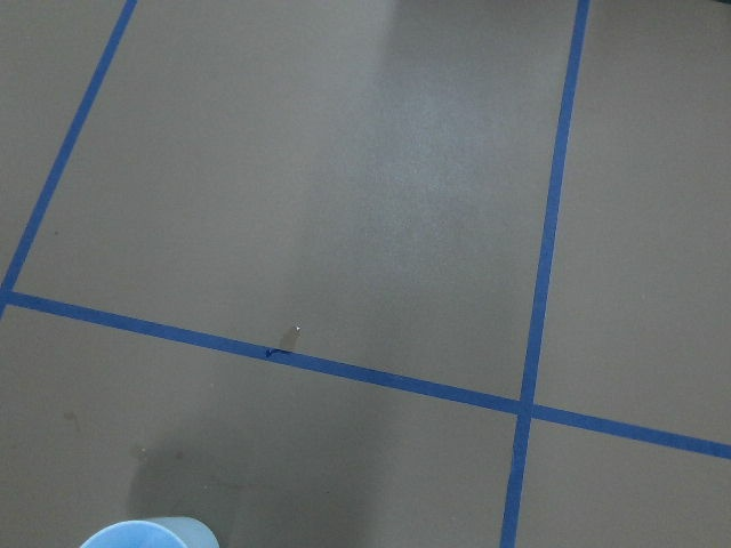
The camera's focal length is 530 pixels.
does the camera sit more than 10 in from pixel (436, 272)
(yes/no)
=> yes
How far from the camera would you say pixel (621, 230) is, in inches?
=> 16.4
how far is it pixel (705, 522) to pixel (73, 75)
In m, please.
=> 0.597
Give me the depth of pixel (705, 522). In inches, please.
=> 14.1
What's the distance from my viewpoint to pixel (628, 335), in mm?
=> 393
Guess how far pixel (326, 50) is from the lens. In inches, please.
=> 18.1
